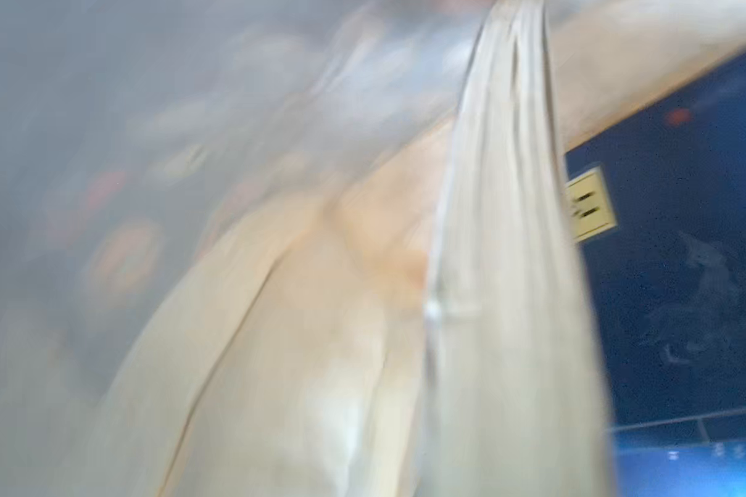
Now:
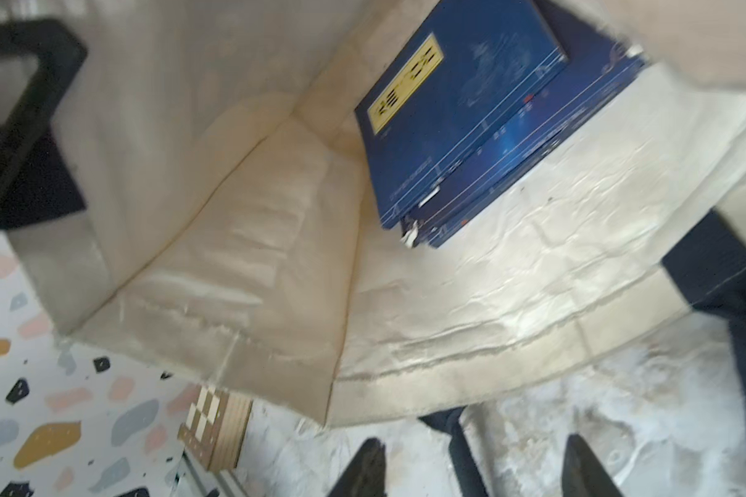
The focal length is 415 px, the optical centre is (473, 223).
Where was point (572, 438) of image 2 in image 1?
moved
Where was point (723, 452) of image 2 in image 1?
out of view
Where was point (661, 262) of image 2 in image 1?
out of view
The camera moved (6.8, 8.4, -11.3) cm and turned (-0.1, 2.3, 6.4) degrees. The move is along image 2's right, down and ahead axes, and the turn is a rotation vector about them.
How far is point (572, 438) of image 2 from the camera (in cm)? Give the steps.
In image 1: it moved, so can't triangulate
Depth ≈ 9.1 cm
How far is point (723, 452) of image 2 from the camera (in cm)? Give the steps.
In image 1: out of view, so can't triangulate
Depth ≈ 17.7 cm
